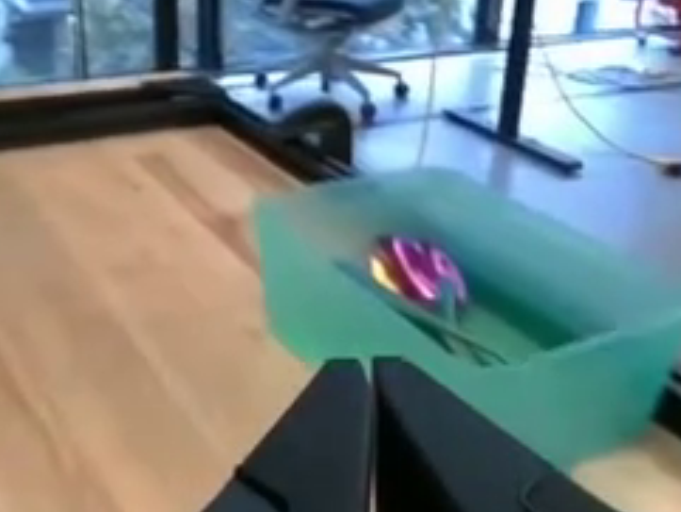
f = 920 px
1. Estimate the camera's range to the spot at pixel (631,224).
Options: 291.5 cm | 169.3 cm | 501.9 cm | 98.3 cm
291.5 cm
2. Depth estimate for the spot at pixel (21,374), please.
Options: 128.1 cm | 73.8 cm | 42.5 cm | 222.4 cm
42.5 cm
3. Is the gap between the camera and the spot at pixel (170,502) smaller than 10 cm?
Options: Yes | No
No
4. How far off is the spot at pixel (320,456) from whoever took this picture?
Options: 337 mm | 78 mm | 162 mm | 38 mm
78 mm
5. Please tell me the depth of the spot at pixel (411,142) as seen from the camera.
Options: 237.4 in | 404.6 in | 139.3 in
139.3 in
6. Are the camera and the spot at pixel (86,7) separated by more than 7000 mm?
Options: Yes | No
No
